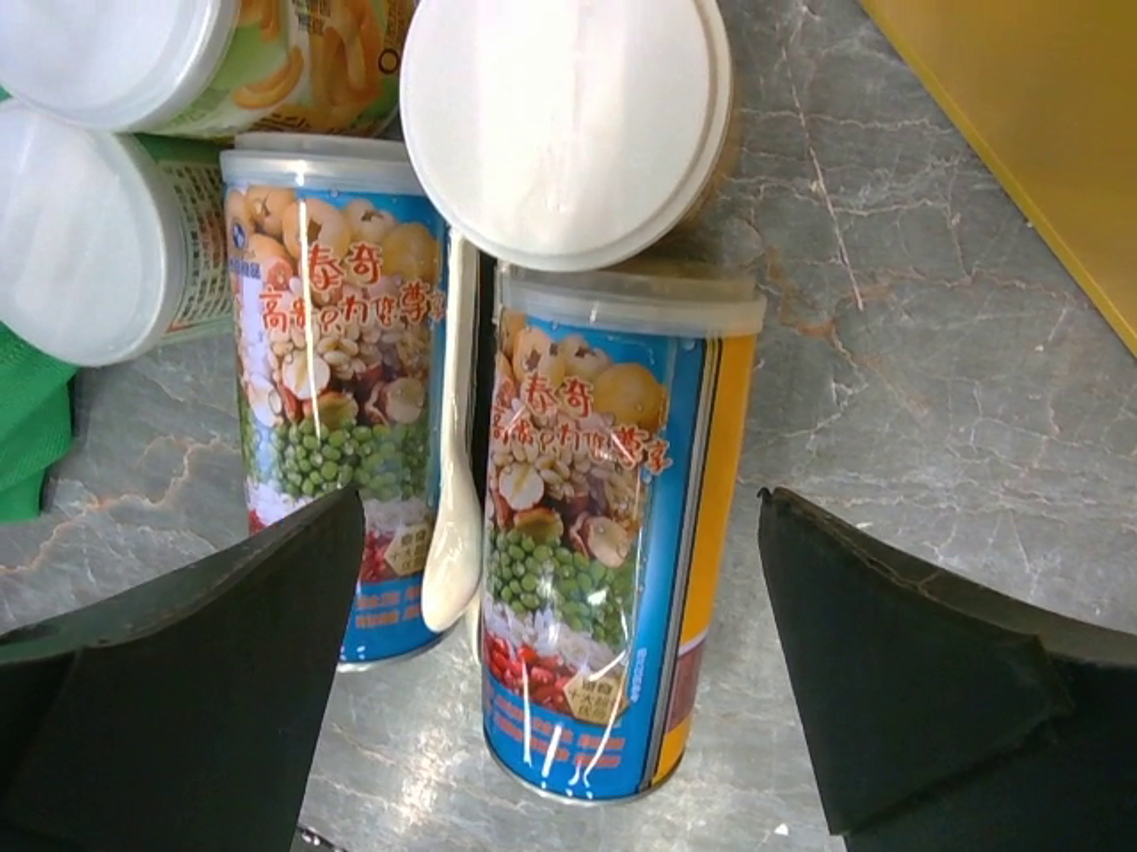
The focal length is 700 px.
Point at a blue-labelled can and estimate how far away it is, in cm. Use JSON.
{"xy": [338, 235], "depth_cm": 16.1}
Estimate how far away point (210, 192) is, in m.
0.190
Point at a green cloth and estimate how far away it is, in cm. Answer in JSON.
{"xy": [32, 380], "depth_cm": 24.6}
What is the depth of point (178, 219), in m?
0.177
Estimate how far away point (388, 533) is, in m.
0.189
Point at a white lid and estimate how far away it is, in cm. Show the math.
Pixel: (565, 119)
Edges: (405, 135), (723, 135)
Size in the image = 723 − 405 = 318 px
Real size ≈ 6.3 cm
Depth = focal length × real size ÷ size in the image = 700 × 6.3 ÷ 318 = 13.9 cm
